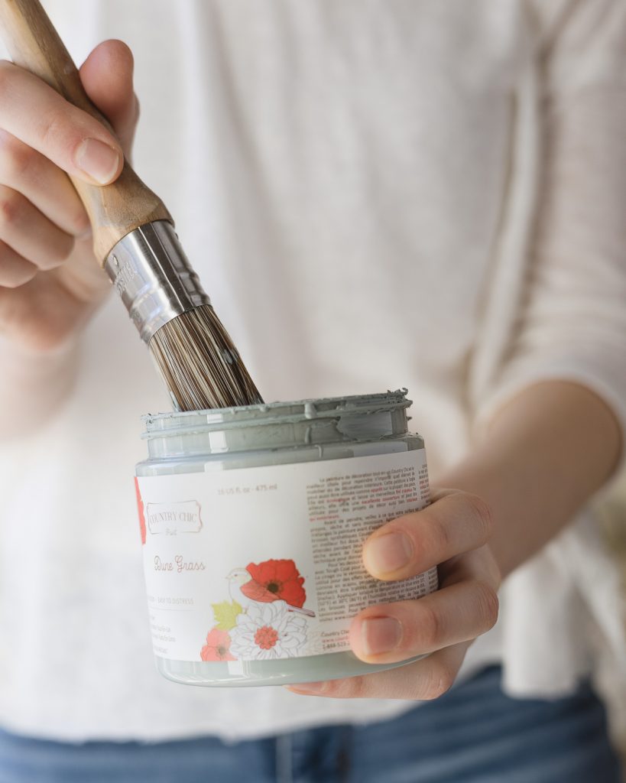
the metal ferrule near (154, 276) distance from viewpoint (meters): 0.374
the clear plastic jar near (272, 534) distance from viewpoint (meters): 0.353
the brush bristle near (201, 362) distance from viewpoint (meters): 0.377
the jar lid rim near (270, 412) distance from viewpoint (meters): 0.355
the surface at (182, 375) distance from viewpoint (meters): 0.380
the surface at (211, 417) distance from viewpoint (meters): 0.358
